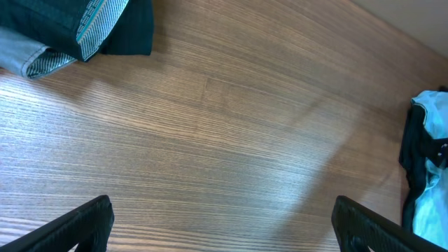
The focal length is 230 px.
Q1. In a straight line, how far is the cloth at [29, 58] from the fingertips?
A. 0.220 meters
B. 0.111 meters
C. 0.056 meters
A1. A.

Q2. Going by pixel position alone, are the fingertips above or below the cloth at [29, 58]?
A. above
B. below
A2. B.

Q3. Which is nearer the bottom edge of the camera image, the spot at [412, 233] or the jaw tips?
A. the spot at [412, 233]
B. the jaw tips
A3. A.

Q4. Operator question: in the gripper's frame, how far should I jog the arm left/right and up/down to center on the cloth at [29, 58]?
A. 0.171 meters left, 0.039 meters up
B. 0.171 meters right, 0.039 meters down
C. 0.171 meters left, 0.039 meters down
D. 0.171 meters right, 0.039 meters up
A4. A.

